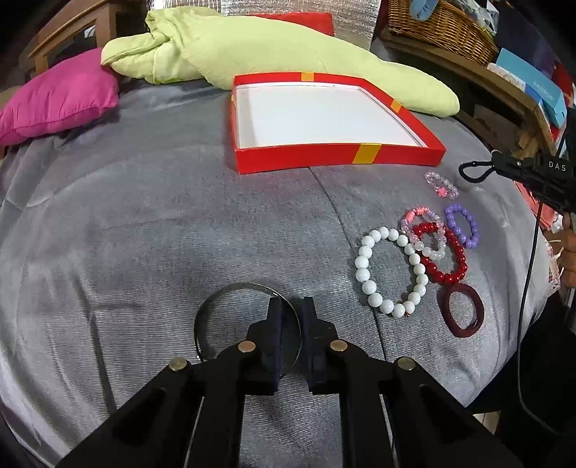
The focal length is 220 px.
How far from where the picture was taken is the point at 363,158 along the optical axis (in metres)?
0.214

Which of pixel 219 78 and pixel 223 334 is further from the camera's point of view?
pixel 219 78

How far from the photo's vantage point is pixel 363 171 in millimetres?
214

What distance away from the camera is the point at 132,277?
0.129 metres

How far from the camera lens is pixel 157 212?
0.162 m

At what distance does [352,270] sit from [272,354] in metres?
0.092

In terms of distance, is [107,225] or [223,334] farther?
[107,225]

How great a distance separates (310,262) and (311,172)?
0.331ft

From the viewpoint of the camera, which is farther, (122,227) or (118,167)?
(118,167)

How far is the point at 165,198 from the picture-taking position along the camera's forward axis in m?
0.172

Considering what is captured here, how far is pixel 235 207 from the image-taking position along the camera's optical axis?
171 millimetres

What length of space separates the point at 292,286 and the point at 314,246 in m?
0.035

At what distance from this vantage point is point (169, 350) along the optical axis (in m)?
0.110

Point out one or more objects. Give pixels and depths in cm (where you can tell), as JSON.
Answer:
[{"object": "grey bed cover", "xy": [143, 223], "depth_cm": 15.4}, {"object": "white bead bracelet", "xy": [364, 266]}, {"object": "empty red box", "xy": [324, 158], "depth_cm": 20.7}, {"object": "thin metal bangle", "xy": [215, 298]}]

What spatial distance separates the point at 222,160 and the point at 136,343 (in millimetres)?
183

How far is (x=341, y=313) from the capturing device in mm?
133

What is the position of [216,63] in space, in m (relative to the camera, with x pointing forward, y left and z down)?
(0.274, 0.126, -0.323)

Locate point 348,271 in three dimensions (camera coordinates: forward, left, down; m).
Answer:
(0.149, -0.042, 0.016)
